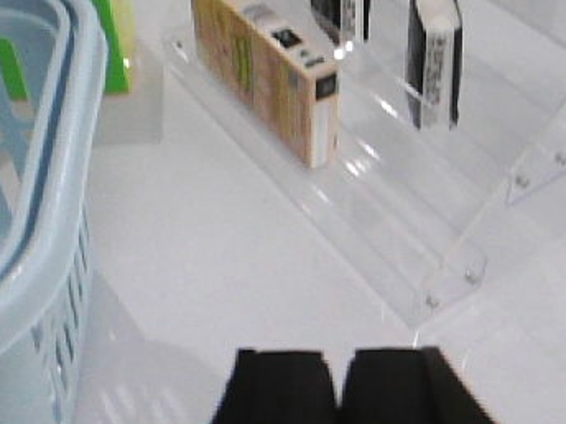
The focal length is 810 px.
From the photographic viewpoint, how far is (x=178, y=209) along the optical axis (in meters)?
0.54

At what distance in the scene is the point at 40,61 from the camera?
1.349 ft

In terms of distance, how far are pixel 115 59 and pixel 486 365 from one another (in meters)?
0.34

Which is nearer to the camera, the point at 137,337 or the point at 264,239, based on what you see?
the point at 137,337

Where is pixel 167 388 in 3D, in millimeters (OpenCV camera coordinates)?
(-63, 97, 453)

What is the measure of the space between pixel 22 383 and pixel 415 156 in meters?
0.33

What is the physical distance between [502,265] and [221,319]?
0.18 meters

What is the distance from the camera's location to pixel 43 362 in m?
0.35

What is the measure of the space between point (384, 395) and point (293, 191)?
1.475 ft

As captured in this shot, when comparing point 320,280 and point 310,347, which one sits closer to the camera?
point 310,347

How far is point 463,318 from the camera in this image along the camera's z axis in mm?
479

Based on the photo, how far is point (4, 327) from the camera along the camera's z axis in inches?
10.48

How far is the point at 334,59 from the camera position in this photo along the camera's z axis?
50.6 cm

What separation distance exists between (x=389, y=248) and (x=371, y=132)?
110mm

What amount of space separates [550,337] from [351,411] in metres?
0.40

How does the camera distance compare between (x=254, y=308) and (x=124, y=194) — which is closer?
(x=254, y=308)

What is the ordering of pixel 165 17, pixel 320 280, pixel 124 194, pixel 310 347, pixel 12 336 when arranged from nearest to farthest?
pixel 12 336
pixel 310 347
pixel 320 280
pixel 124 194
pixel 165 17

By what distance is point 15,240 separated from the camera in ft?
0.92

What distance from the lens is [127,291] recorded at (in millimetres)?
498

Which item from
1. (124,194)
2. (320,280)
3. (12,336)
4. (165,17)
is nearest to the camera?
(12,336)

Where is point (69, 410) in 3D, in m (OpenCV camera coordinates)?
(-0.107, 0.100, 0.418)

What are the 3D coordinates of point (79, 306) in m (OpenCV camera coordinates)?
(-0.108, 0.050, 0.440)

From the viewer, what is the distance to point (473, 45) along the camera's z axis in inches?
25.99
